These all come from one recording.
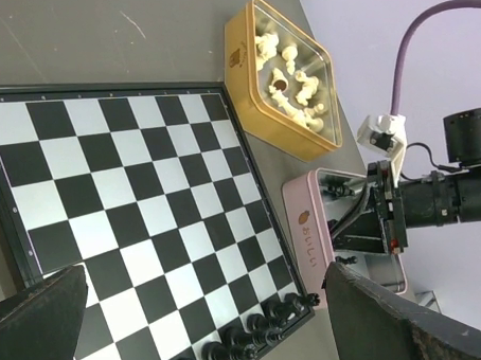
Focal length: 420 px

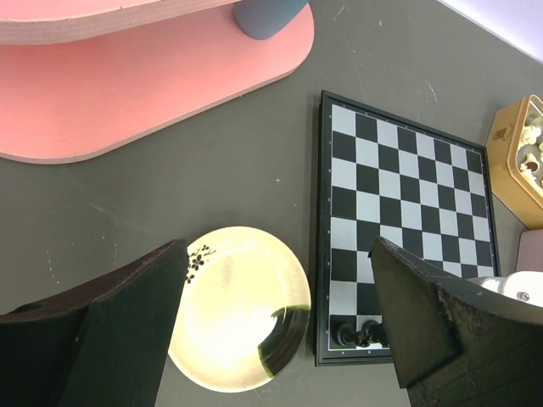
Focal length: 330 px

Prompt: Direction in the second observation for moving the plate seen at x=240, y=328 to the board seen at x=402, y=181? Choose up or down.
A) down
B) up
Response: B

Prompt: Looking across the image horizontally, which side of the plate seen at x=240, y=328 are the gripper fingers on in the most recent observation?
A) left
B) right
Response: B

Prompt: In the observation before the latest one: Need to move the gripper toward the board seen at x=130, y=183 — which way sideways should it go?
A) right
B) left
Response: B

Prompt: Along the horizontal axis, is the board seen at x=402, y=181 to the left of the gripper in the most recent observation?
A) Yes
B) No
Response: B

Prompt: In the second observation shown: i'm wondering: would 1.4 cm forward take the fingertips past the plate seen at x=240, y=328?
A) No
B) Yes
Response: A

